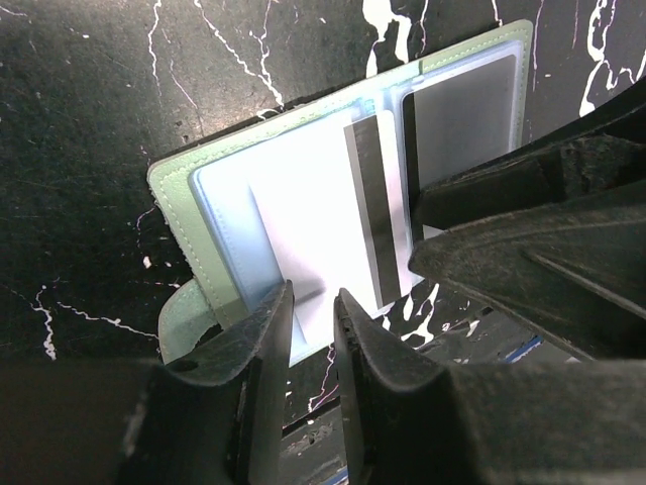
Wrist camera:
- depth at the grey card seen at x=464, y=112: 159 mm
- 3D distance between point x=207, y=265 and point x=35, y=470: 102 mm
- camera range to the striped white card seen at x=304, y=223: 142 mm
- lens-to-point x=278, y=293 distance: 132 mm
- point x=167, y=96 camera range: 108 mm
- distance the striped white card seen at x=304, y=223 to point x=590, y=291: 96 mm
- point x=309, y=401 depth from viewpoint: 197 mm
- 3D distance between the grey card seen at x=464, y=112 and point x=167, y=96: 114 mm
